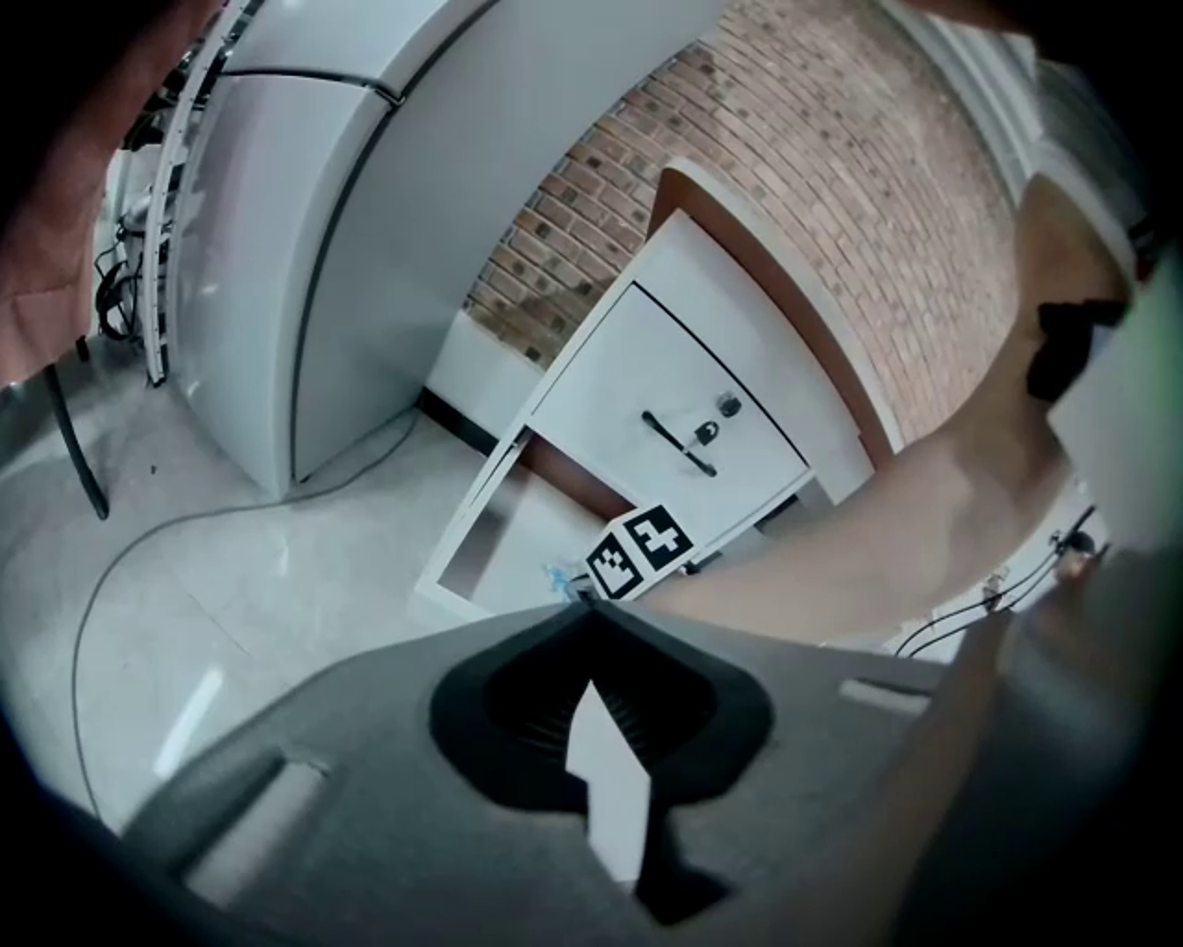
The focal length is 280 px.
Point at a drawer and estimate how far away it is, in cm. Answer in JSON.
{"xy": [638, 363], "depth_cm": 27.0}
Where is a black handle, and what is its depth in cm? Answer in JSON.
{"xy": [647, 415], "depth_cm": 28.8}
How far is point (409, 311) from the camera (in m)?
0.480
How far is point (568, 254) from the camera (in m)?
0.646
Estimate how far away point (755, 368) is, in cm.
25.5
